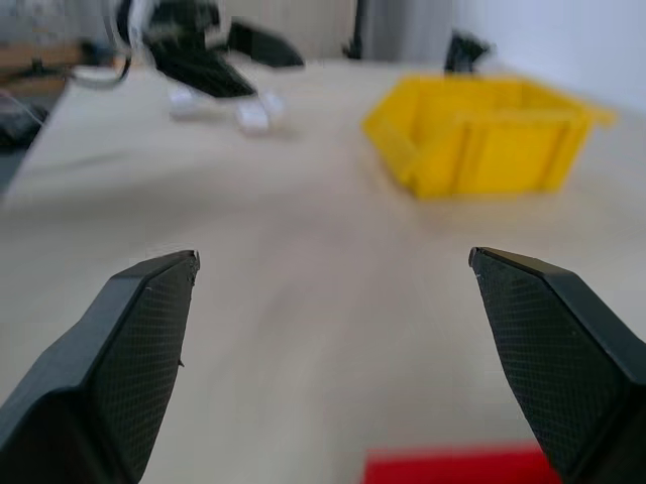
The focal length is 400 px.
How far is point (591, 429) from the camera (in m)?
0.06
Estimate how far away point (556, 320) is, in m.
0.07
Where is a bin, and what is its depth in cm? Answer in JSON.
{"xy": [451, 135], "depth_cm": 30.8}
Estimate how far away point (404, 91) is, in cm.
39.4
